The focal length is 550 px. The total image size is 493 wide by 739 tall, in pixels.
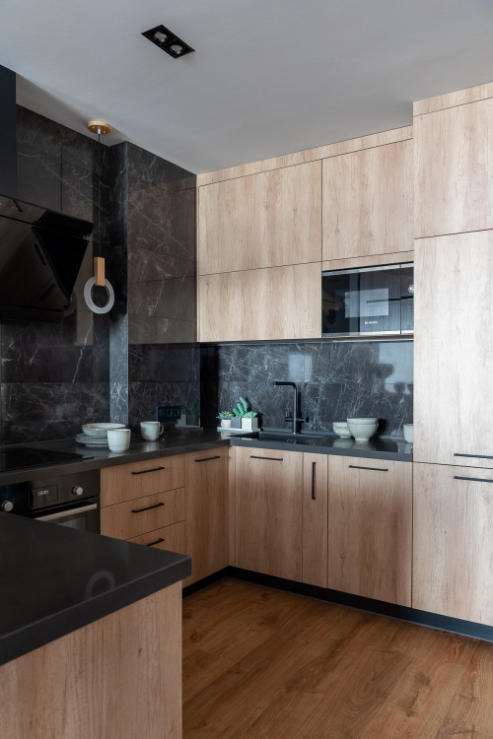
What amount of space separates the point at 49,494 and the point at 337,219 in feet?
7.03

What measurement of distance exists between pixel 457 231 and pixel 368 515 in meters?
1.50

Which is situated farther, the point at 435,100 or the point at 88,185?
the point at 88,185

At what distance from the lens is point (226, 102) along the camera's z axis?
110 inches

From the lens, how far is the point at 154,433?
3174mm

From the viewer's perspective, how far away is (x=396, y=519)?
9.21 ft

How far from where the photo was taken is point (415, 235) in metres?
2.80

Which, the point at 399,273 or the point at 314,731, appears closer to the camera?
the point at 314,731

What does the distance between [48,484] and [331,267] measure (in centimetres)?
195

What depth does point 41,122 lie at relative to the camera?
9.70 ft

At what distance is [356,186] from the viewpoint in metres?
3.14

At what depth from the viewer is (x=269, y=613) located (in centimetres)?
291

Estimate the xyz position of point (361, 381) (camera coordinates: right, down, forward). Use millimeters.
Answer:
(726, 78, 3484)

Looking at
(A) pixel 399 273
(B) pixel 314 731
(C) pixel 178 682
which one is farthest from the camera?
(A) pixel 399 273

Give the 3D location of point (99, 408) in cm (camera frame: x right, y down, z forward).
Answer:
(-89, 24, 333)

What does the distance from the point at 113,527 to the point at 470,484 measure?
1711mm

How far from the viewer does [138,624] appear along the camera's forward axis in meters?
0.95

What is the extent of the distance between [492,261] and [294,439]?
1532 millimetres

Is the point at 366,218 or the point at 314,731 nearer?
the point at 314,731

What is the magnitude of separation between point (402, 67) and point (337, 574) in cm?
253

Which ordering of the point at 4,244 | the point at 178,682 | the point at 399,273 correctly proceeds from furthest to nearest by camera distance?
the point at 399,273 > the point at 4,244 > the point at 178,682

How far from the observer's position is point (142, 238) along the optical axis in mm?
3406

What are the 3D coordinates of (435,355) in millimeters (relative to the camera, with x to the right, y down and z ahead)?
(940, -71, 2742)
